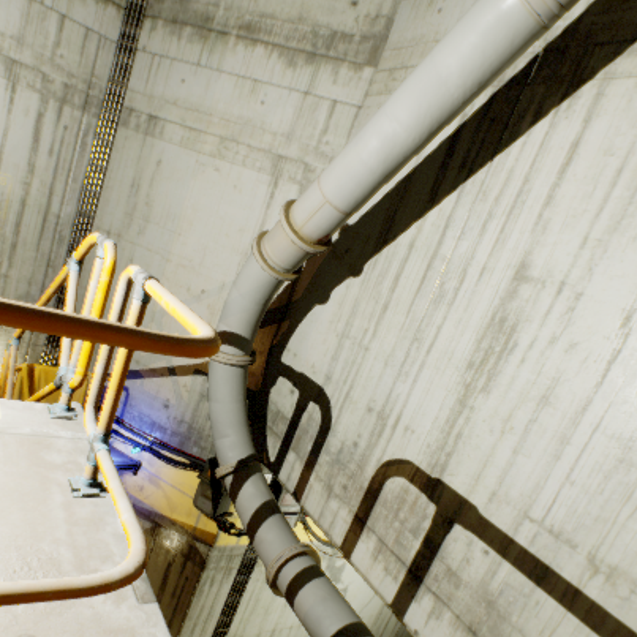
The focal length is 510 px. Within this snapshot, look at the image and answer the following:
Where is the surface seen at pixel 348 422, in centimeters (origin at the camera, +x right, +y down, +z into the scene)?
(33, 121, 574)

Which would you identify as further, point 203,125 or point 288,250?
point 203,125

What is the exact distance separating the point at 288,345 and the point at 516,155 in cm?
348

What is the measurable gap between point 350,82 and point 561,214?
3.61m

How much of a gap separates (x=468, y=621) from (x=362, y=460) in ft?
6.01

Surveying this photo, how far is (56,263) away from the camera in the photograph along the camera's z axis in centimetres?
828

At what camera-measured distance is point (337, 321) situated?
6.29 metres

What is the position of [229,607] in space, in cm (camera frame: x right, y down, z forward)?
(-153, 501, 811)

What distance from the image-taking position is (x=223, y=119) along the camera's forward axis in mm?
7470

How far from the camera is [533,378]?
427 cm

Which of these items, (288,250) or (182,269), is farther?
(182,269)

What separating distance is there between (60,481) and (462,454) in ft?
11.0

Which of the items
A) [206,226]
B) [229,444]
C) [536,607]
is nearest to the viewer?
[536,607]

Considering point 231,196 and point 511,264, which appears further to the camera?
point 231,196

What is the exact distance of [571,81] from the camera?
186 inches

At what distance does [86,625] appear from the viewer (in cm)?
189

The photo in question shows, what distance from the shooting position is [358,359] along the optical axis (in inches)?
231

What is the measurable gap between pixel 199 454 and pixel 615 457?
5.67 metres

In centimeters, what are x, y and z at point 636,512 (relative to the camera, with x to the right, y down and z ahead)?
(212, 133, 350)

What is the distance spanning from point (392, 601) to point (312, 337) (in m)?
3.23

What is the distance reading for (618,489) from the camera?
3.61 m

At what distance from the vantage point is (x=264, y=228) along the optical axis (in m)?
7.27

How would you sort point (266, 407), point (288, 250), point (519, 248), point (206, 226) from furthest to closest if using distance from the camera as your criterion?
point (206, 226) > point (266, 407) > point (288, 250) > point (519, 248)
